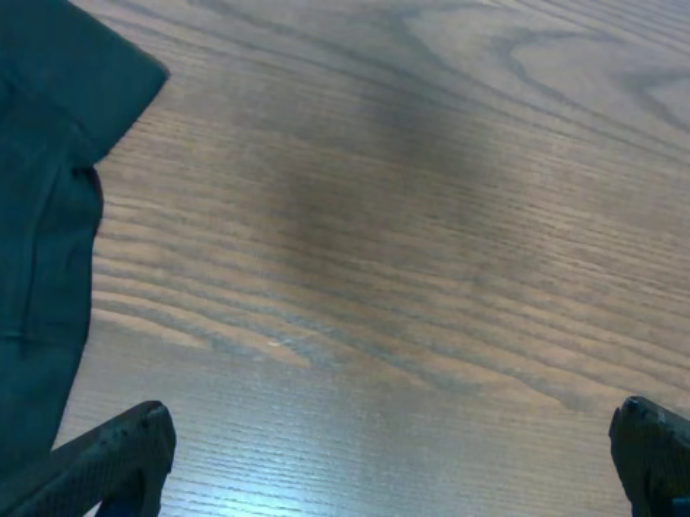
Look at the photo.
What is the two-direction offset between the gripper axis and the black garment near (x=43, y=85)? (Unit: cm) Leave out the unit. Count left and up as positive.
+22.2, +4.3
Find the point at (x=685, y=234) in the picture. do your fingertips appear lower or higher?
lower
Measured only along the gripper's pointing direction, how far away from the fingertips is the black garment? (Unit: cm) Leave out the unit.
24.0
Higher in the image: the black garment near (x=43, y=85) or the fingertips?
the black garment near (x=43, y=85)
